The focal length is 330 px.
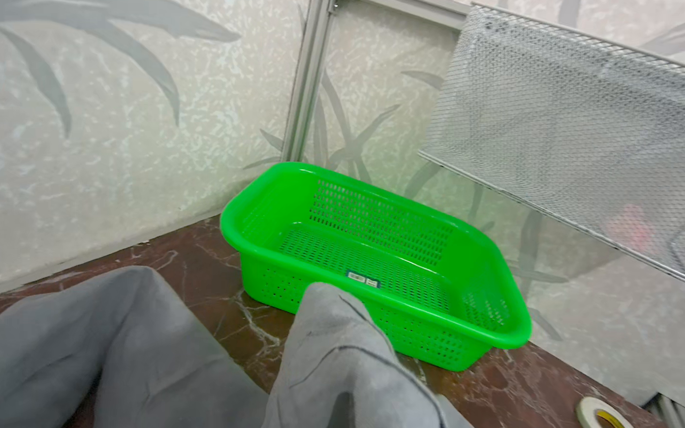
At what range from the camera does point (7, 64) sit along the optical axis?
0.303 metres

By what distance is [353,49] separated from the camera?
580mm

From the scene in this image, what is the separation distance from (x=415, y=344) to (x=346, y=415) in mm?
323

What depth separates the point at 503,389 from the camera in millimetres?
397

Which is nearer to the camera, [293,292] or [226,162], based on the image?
[293,292]

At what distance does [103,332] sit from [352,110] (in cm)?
48.0

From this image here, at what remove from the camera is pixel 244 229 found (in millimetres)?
407

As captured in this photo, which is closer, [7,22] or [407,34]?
[7,22]

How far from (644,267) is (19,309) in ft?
2.314

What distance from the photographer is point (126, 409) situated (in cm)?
24.3

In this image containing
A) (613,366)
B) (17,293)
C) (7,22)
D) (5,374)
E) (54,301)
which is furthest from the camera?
(613,366)

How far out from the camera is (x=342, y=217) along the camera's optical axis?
1.874ft

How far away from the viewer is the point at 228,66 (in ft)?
1.614

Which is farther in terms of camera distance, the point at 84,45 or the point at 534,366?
the point at 534,366

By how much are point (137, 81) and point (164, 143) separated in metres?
0.082

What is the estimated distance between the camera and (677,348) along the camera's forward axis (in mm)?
450

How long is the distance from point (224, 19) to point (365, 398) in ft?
1.631

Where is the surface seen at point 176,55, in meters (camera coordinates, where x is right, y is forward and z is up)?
(-0.204, 0.422, 0.183)

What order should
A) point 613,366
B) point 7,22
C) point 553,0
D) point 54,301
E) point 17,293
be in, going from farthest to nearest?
1. point 613,366
2. point 553,0
3. point 17,293
4. point 7,22
5. point 54,301

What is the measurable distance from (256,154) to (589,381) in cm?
64.3

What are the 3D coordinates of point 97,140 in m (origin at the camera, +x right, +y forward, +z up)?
(-0.276, 0.387, 0.076)

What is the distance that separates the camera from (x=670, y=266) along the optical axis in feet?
1.151

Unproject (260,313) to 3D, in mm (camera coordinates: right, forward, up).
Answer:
(-98, 395, -112)
